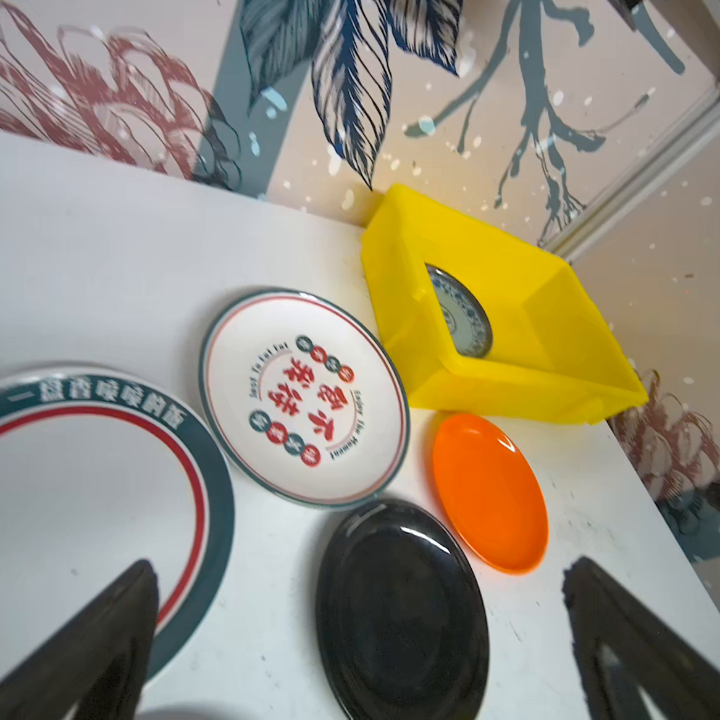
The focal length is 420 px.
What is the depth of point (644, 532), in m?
0.55
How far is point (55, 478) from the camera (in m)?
0.25
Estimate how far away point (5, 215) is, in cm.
32.5
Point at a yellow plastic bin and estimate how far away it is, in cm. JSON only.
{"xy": [533, 286], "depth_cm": 69.6}
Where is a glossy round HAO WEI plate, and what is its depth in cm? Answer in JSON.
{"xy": [401, 613], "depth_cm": 31.5}
